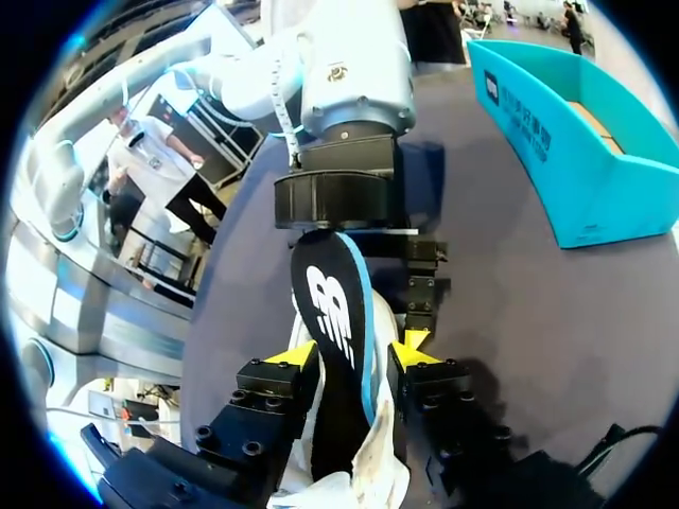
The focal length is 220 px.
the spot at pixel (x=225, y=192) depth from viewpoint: 251 cm
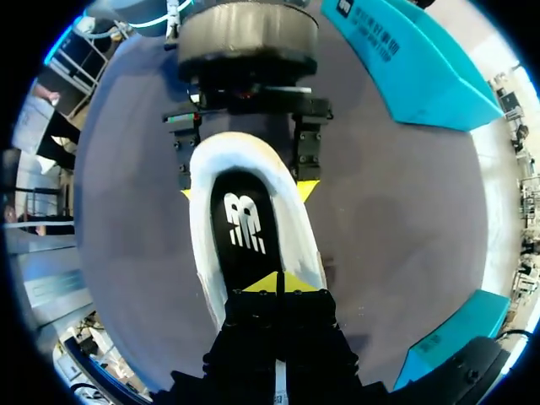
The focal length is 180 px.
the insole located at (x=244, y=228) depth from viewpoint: 16 cm
